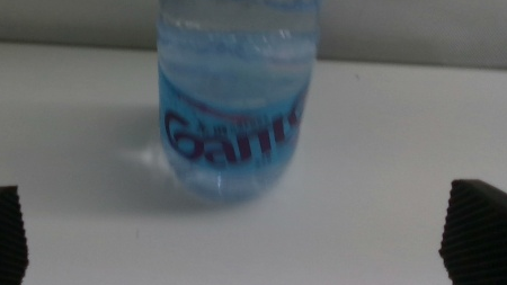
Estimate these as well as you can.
**How far must the jaws travel forward to reach the level of the bottle at pixel (237, 52)?**
Something like 7.2 cm.

**Vertically, in the tool's frame, how far is it from the tool tip's line to the bottle at pixel (237, 52)?**
Target offset 2.1 cm up.

